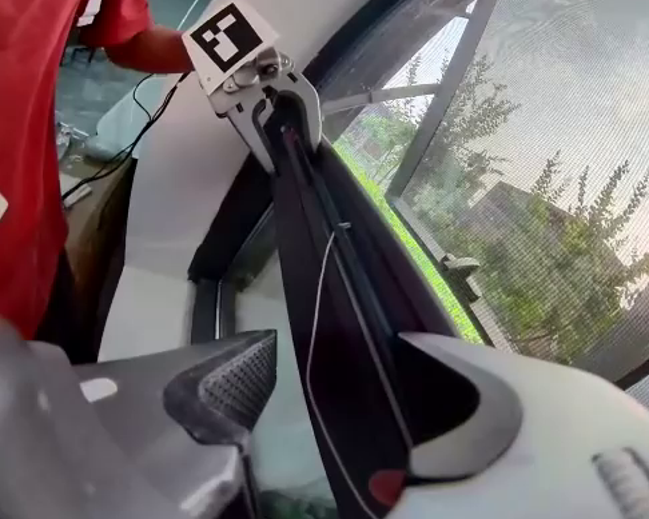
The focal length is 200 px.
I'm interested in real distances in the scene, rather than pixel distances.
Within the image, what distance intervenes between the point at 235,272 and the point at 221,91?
2.197 ft

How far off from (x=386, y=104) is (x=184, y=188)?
55.3cm

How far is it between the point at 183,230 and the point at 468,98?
85.6cm

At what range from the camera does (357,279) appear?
0.116 m

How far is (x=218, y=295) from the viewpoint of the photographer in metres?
0.749

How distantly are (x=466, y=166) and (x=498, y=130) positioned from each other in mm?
109

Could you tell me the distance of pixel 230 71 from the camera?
0.440 feet

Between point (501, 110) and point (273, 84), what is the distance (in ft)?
1.493

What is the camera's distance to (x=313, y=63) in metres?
0.304

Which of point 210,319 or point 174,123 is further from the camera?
point 210,319

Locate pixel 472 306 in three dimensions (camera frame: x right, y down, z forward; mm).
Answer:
(294, 101, 354)

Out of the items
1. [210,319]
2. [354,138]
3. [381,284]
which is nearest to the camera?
[381,284]

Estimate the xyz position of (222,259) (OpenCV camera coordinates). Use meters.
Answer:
(-0.360, 0.005, 0.684)

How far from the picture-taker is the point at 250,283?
0.820 m

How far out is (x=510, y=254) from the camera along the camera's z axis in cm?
31.0

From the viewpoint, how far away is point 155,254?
0.586 meters

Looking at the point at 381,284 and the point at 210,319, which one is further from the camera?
the point at 210,319

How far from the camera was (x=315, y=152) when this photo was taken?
23.2 centimetres

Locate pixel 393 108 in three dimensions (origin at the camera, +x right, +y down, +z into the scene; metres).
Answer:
(0.168, -0.369, 0.404)

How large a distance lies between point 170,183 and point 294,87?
43.7 cm

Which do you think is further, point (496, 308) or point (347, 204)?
point (496, 308)

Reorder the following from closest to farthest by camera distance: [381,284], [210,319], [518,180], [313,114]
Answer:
[381,284] < [313,114] < [518,180] < [210,319]

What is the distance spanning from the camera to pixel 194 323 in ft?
2.138
